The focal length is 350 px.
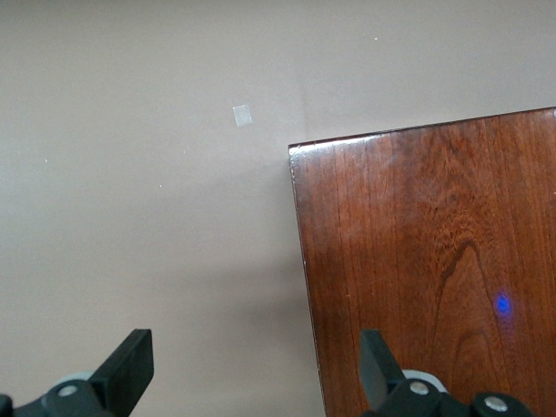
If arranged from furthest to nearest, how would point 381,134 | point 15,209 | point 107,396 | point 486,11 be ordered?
point 15,209 > point 486,11 > point 381,134 > point 107,396

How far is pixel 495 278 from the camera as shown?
0.337 metres

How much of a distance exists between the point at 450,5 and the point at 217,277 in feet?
1.772

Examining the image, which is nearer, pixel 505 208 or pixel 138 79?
pixel 505 208

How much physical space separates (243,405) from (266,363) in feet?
0.266

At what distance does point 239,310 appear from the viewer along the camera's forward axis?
558mm

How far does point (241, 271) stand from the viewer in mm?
554

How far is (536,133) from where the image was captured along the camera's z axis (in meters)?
0.326

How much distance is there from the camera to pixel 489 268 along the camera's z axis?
33.6 cm

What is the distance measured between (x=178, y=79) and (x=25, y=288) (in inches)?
16.39

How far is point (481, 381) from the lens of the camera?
0.346 m

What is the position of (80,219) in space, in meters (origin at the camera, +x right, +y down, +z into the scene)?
(-0.313, 0.018, 0.556)

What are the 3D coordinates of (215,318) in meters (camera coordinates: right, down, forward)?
(-0.100, 0.175, 0.560)

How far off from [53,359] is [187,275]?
0.871 feet

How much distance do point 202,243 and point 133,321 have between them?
17.2 centimetres

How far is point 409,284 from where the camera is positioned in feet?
1.111

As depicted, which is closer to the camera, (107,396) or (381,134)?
(107,396)

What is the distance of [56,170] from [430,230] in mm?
545

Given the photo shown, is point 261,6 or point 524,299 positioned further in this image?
point 261,6

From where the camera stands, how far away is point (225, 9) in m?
0.528

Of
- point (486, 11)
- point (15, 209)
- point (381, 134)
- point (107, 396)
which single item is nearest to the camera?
point (107, 396)

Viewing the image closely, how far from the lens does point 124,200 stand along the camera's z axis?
552 mm

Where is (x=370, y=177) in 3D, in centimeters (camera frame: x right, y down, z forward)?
(8.7, -2.9, 33.2)
